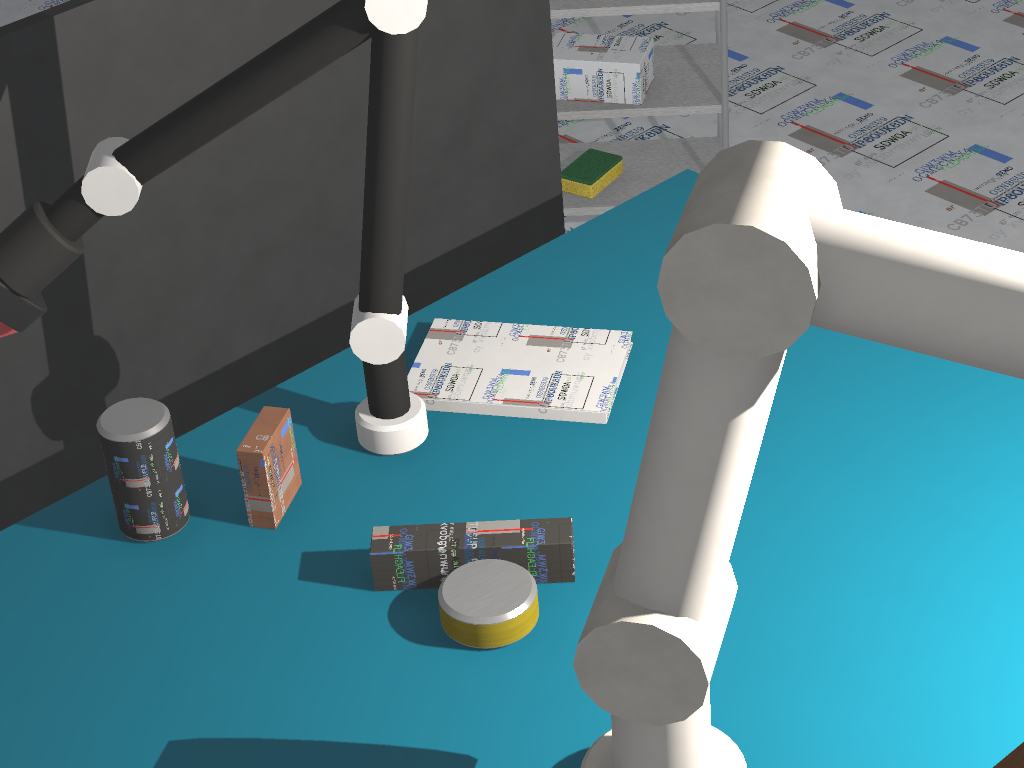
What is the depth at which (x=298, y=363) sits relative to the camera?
2.472 metres

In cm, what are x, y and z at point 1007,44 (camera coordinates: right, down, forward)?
(97.4, -66.7, 411.9)

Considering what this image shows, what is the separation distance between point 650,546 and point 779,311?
0.232 meters

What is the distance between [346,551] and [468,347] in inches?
12.64

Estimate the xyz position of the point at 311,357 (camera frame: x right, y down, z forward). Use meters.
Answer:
(-0.238, -0.031, 2.482)

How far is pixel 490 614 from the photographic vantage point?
69.26 inches

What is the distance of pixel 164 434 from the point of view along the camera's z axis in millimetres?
1879

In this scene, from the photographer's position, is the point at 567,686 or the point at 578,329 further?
the point at 578,329

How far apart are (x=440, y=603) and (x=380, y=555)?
0.079 metres

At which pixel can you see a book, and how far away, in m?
(520, 370), 2.094 m

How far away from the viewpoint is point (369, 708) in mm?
1727

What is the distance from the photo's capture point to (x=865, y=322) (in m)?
1.275

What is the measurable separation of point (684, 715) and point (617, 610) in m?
0.093

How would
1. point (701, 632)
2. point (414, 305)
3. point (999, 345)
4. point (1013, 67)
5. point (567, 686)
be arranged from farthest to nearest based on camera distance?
1. point (1013, 67)
2. point (414, 305)
3. point (567, 686)
4. point (701, 632)
5. point (999, 345)

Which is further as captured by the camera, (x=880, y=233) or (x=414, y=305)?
(x=414, y=305)

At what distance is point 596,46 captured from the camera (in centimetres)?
326.6

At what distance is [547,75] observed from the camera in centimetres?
256.7

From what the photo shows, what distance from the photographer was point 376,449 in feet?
6.596

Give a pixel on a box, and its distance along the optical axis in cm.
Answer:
[468, 543], 182.4 cm
